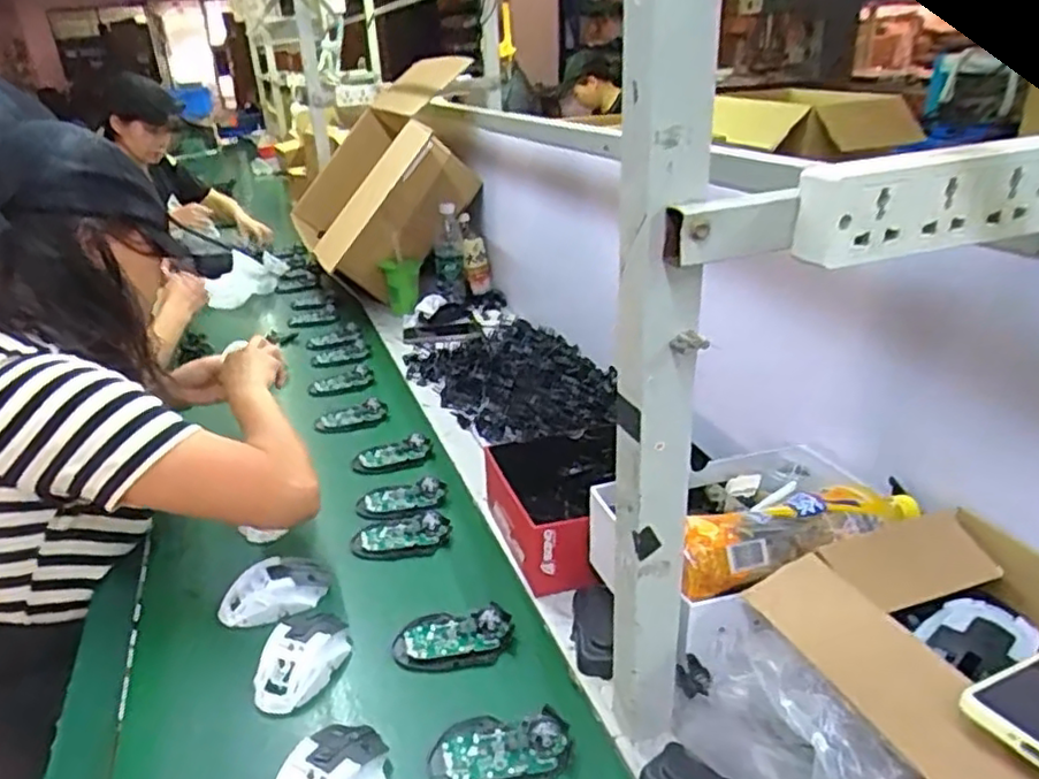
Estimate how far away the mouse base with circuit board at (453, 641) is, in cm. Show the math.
Edges: (391, 652), (514, 629)
Actual span ~ 12.2 cm
Apparent span = sqrt((514 - 391)**2 + (652 - 629)**2) = 125 px
Focal length ~ 740 px
Depth = focal length * actual span / apparent span = 740 * 12.2 / 125 = 72.2 cm
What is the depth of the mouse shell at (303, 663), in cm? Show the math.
Edges: (333, 614), (260, 711)
Actual span ~ 11.6 cm
Apparent span = sqrt((333 - 260)**2 + (711 - 614)**2) = 121 px
Depth = focal length * actual span / apparent span = 740 * 11.6 / 121 = 70.9 cm
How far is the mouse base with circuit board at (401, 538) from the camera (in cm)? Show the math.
Edges: (351, 550), (452, 528)
Actual span ~ 12.3 cm
Apparent span = sqrt((452 - 351)**2 + (550 - 528)**2) = 103 px
Depth = focal length * actual span / apparent span = 740 * 12.3 / 103 = 88.4 cm
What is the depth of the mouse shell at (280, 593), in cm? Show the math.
Edges: (217, 617), (330, 574)
Actual span ~ 13.1 cm
Apparent span = sqrt((330 - 217)**2 + (617 - 574)**2) = 121 px
Depth = focal length * actual span / apparent span = 740 * 13.1 / 121 = 80.1 cm
